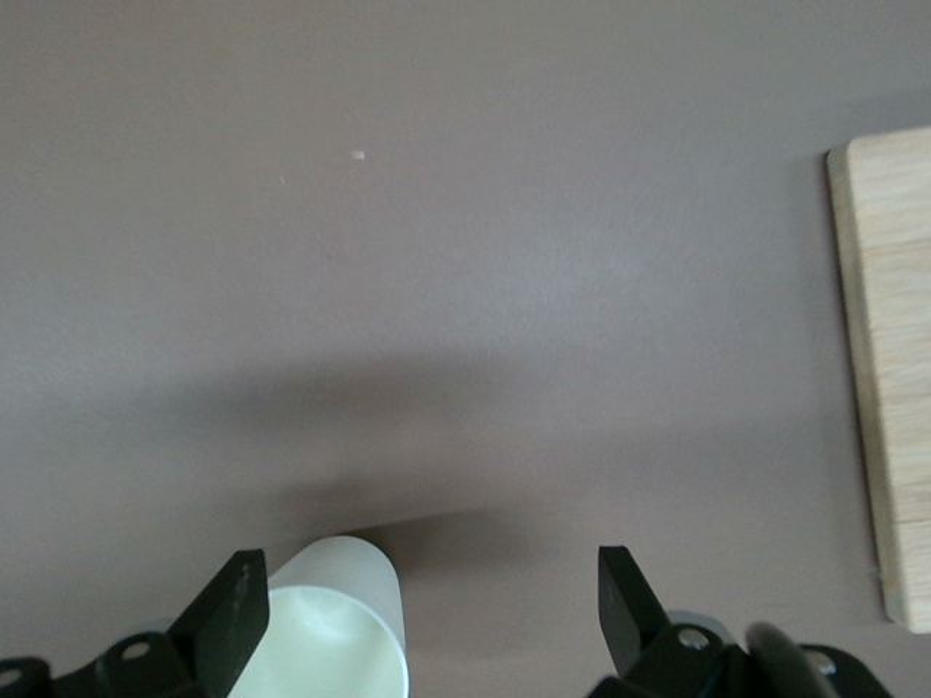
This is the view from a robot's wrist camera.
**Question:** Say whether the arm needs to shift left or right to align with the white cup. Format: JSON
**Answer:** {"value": "left"}

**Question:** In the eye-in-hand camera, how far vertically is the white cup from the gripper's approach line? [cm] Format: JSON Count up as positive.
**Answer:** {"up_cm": -9.0}

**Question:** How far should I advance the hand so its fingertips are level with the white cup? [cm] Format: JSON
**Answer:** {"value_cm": 9.2}

